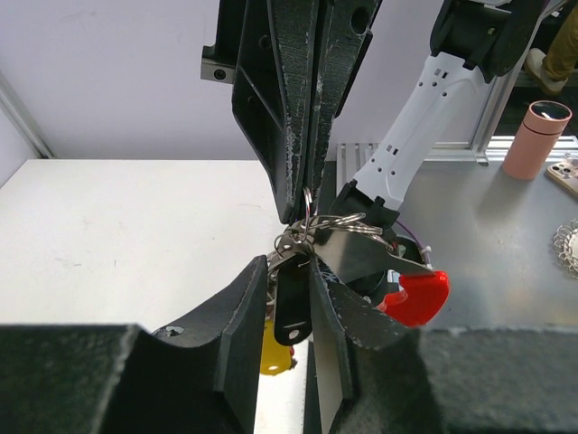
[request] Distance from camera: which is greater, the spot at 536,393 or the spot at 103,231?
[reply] The spot at 103,231.
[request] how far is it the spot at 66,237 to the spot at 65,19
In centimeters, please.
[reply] 39.5cm.
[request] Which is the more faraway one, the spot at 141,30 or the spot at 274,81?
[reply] The spot at 141,30.
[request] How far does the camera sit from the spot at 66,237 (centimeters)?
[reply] 64.6cm.
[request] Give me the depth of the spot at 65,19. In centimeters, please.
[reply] 63.5cm.
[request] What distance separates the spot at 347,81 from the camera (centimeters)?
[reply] 13.8cm.
